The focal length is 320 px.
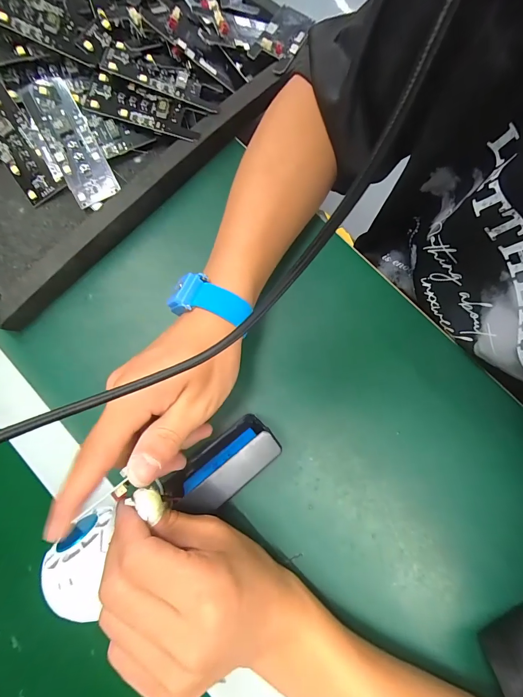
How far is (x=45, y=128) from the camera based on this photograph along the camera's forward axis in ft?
0.923

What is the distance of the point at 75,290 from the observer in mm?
293

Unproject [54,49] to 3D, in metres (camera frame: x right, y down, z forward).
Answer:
(-0.175, -0.254, 0.274)

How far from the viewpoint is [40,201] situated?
11.67 inches

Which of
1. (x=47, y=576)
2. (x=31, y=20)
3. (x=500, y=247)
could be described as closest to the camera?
(x=47, y=576)

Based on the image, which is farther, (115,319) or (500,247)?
(115,319)

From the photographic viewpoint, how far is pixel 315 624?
0.200 meters

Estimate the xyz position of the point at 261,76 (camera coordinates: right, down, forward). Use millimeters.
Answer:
(0, -267, 318)

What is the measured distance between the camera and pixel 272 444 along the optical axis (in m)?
0.235

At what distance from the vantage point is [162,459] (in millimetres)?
177

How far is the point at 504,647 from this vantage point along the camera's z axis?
232mm

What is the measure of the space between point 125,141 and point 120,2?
124 mm

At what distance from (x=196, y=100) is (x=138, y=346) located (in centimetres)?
23.3

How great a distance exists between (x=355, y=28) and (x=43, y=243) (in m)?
0.305

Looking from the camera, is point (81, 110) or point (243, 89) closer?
point (81, 110)

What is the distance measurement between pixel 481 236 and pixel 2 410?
407 millimetres

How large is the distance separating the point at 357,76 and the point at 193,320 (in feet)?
0.692

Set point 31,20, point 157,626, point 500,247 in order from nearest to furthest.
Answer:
point 157,626 → point 500,247 → point 31,20

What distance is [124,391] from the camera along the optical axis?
0.498 feet

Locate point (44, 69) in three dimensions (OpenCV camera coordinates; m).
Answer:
(-0.192, -0.247, 0.287)

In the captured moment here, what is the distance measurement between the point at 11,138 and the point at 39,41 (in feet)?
0.266

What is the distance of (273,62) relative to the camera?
0.323 m

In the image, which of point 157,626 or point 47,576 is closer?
point 157,626
